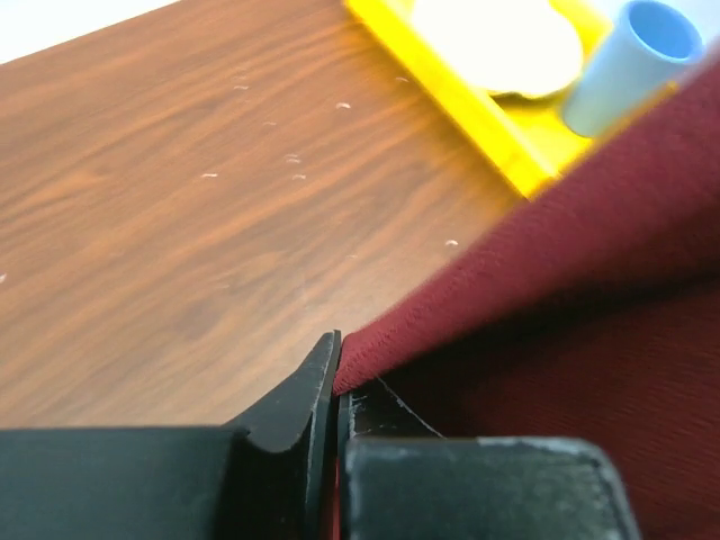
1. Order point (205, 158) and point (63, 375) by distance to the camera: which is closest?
Point (63, 375)
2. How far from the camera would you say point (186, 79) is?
Approximately 454mm
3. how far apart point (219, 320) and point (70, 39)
Approximately 341mm
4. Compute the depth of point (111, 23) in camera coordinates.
Approximately 463mm
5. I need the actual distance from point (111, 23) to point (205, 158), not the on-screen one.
Approximately 198mm
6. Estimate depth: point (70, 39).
Approximately 445mm
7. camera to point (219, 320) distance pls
Approximately 368mm
